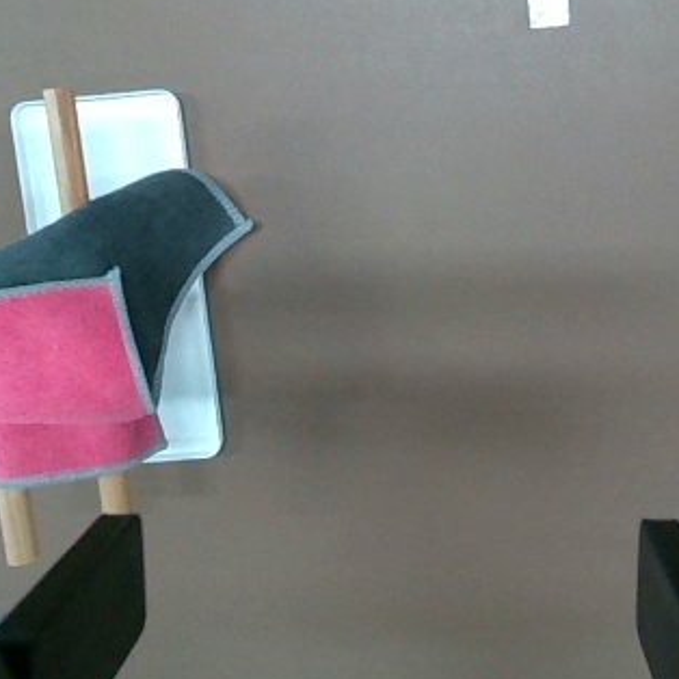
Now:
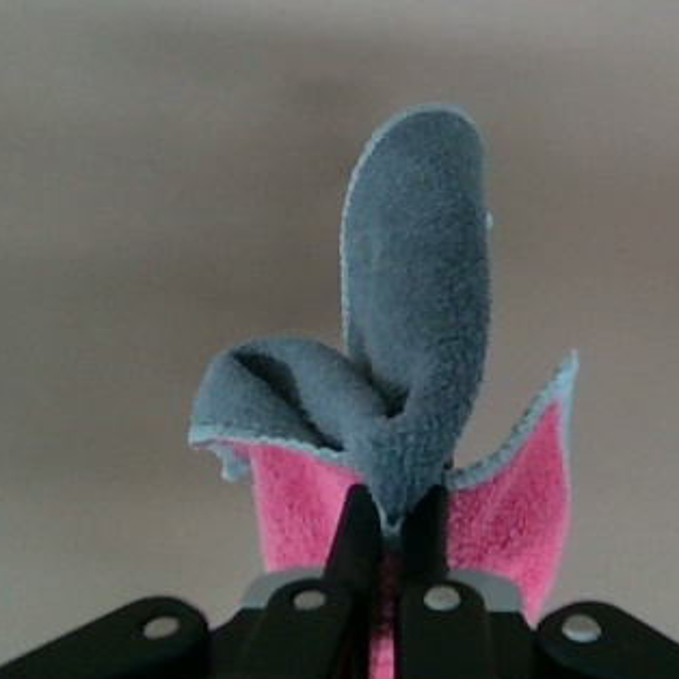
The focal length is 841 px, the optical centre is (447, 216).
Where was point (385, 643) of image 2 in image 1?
on the gripper
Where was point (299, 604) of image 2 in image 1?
on the gripper
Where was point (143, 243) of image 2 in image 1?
[507, 346]
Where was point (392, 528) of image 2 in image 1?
on the gripper
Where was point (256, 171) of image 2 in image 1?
[603, 272]
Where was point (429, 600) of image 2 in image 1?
on the gripper
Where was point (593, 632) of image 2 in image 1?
on the gripper
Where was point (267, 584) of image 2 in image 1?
on the gripper
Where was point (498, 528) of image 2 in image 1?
moved
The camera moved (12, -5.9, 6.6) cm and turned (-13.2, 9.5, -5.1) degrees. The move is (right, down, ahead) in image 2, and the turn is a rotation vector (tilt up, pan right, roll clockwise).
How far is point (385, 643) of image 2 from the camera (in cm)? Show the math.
Match in image 1: it moves with the camera, so can't triangulate
Estimated depth ~ 13.3 cm
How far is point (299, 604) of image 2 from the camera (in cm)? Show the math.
Match in image 1: it moves with the camera, so can't triangulate
Estimated depth ~ 11.6 cm
